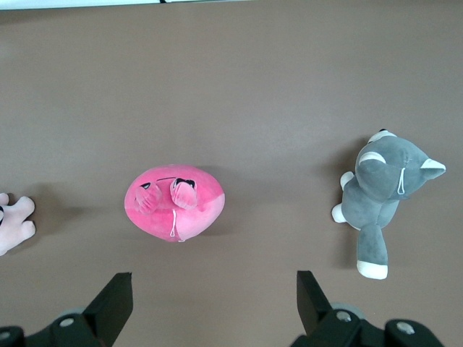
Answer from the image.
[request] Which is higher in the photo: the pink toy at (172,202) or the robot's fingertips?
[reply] the pink toy at (172,202)
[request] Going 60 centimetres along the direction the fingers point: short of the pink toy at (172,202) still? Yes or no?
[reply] no
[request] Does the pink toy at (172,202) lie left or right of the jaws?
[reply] left
